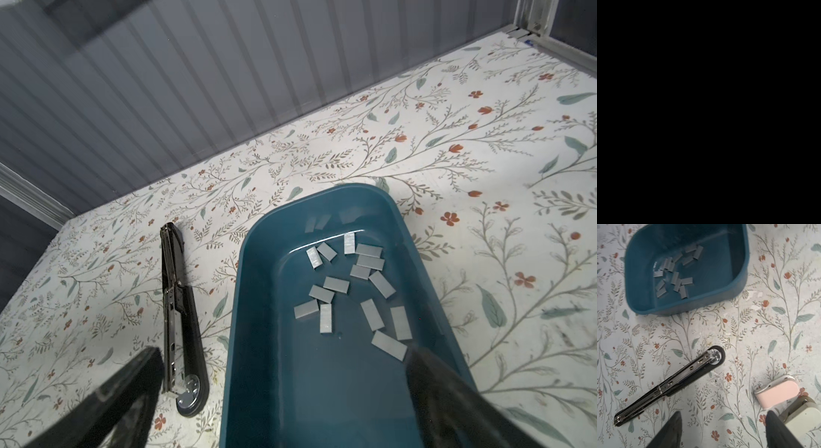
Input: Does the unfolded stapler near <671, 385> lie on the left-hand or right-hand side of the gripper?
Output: For the unfolded stapler near <671, 385>, it's left.
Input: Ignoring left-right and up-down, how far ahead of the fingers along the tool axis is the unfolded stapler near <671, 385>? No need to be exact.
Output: Still 14 cm.
